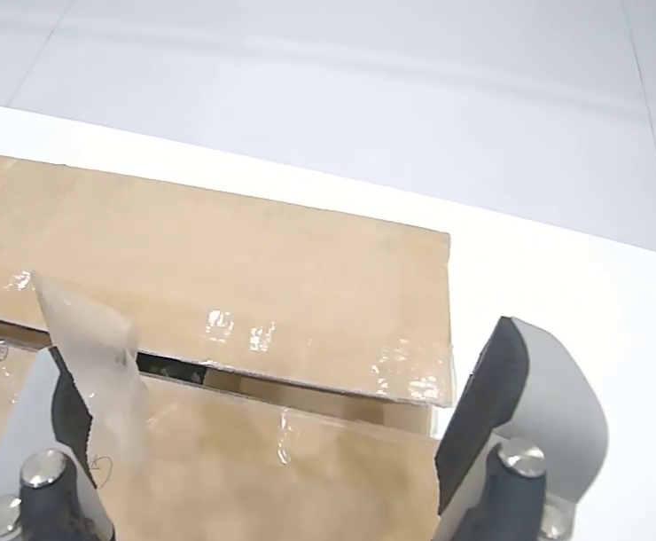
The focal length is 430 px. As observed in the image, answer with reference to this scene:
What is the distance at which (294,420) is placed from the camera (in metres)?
0.21

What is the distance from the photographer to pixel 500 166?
130.8 cm

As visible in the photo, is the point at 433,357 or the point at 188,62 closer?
the point at 433,357

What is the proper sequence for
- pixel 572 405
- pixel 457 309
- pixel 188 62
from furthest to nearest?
1. pixel 188 62
2. pixel 457 309
3. pixel 572 405

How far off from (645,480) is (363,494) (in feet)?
1.05

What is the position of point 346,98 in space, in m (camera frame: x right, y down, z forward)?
(0.051, -0.519, 1.353)

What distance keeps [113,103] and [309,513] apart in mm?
1364

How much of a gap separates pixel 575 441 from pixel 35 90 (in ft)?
5.21

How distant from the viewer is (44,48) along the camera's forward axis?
1309 mm

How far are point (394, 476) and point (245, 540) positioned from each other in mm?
75

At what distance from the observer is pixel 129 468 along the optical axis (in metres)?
0.19

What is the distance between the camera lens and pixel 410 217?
18.41 inches

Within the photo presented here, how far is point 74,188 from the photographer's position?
26.1 centimetres

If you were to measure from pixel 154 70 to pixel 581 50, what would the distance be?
1.47 m

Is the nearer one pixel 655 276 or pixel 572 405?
pixel 572 405

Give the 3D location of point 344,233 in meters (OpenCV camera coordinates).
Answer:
(0.009, -0.020, 0.263)

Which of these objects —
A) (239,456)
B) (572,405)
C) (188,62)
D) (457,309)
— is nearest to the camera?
(572,405)

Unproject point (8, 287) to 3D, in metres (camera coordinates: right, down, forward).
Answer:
(-0.174, 0.010, 0.218)

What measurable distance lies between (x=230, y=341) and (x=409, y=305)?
3.90 inches

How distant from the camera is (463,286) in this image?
0.43 m

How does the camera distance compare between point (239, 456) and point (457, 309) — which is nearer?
point (239, 456)

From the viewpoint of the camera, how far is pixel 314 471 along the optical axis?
20.1 centimetres

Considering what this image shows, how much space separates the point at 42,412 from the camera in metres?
0.09
